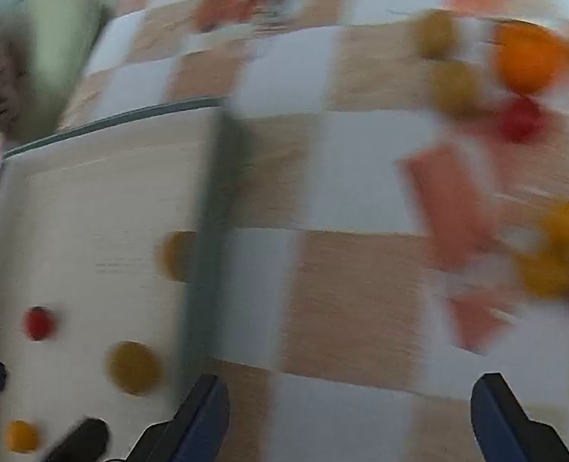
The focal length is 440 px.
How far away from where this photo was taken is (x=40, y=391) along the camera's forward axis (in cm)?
24.4

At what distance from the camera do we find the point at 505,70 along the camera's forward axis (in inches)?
6.69

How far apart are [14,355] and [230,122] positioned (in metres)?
0.222

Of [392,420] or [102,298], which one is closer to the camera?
[392,420]

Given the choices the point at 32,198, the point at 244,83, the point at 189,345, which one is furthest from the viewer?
the point at 32,198

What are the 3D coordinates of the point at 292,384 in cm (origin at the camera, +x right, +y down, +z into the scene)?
(0.2, 6.6, 18.4)

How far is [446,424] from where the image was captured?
0.151 meters

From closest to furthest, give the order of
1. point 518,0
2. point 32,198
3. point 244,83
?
point 518,0 < point 244,83 < point 32,198

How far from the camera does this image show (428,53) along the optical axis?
202mm

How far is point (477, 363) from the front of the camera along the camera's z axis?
154 mm

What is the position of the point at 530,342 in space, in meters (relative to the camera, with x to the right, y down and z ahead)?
(0.094, 0.042, 0.147)

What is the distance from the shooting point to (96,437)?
0.145m

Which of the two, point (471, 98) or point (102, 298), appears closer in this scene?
point (471, 98)

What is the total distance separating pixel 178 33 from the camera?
31.4 cm

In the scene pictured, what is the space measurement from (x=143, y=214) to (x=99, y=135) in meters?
0.064

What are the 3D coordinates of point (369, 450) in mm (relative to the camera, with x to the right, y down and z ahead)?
(32, 88, 160)

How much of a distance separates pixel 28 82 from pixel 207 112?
0.617 m

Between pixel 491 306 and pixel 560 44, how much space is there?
0.123 meters

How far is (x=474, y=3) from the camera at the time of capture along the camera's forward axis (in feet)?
0.698

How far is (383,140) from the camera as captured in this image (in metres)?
0.206

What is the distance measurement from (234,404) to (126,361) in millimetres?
56

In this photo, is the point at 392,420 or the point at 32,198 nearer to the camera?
the point at 392,420

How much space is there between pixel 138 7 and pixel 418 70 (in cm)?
27.7
